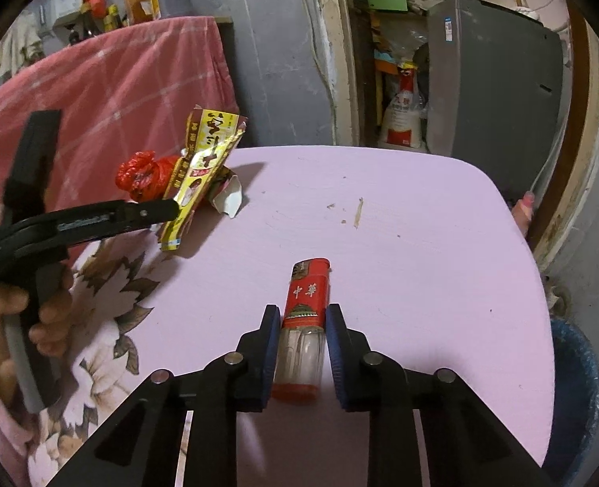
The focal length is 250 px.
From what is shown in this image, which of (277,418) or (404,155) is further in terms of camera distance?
(404,155)

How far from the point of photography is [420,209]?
17.6cm

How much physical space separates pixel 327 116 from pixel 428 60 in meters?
0.92

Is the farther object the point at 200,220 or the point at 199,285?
the point at 200,220

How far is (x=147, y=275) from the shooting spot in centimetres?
17.0

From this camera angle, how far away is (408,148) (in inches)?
49.10

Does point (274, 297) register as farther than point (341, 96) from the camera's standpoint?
No

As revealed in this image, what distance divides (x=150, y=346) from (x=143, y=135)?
1.023 ft

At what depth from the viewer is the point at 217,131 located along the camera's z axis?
207 millimetres

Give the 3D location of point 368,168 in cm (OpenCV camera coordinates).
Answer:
(6.8, -7.5, 23.0)

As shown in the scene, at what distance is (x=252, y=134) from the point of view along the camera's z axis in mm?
599

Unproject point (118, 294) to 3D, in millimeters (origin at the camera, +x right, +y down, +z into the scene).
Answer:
(-151, 41, 159)

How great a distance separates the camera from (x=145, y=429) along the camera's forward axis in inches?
1.55

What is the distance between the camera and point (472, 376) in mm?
84

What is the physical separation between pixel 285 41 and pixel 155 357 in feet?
1.91

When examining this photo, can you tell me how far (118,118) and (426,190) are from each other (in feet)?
1.26

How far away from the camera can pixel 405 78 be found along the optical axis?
40.42 inches

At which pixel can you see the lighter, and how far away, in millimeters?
(304, 325), 108 millimeters
